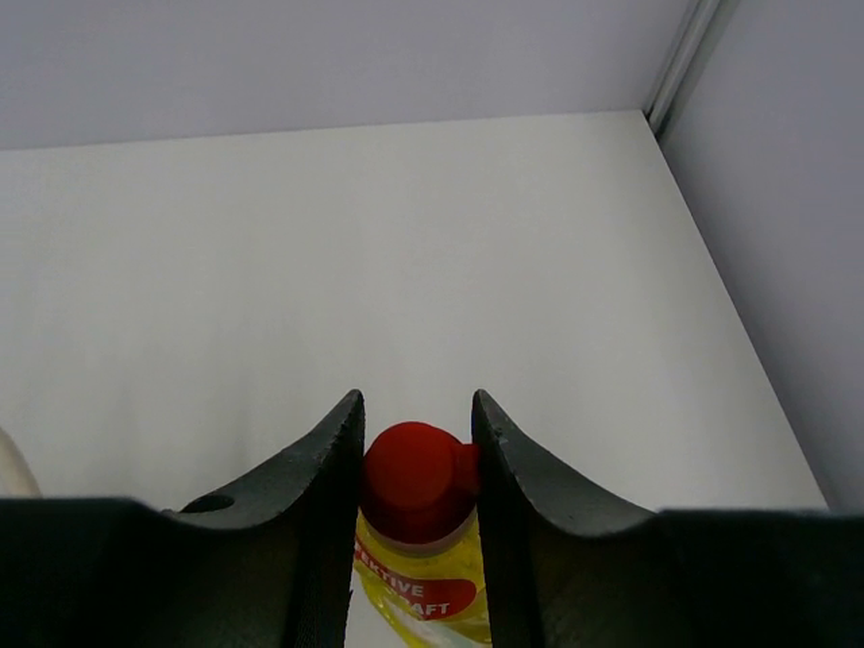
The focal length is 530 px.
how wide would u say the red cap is 2.6 cm
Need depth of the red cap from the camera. 11.2 cm
